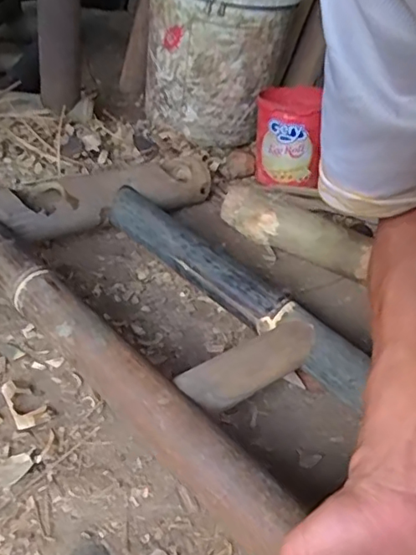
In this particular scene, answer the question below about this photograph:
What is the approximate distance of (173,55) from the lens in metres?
1.080

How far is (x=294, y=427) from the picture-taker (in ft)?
2.058

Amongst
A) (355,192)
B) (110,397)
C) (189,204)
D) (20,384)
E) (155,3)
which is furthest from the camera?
(155,3)

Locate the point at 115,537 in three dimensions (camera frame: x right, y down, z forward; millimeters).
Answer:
(-83, 233, 497)

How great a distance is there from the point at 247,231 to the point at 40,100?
511 millimetres

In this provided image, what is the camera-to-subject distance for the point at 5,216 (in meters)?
0.703

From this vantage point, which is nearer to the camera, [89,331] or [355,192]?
[355,192]

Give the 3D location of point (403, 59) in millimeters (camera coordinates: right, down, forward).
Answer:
(102, -114, 302)

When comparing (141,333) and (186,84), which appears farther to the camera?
(186,84)

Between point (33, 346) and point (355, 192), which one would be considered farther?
point (33, 346)

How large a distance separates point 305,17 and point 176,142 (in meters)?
0.474

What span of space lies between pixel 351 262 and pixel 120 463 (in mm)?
453

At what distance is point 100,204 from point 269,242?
10.46 inches

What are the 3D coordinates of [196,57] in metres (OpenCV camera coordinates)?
(-0.022, -0.406, 1.057)

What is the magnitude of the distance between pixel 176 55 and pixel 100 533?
34.22 inches

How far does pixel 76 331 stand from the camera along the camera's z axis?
56.7 cm

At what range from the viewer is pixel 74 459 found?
55.7cm

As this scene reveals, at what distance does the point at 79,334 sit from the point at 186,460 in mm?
173

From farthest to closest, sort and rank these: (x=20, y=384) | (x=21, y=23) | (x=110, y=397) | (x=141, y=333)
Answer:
(x=21, y=23)
(x=141, y=333)
(x=20, y=384)
(x=110, y=397)

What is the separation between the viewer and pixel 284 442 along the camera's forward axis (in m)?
0.607

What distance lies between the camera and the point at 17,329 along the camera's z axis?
69.7 cm

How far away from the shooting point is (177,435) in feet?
1.591

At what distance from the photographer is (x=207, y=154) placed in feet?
3.784
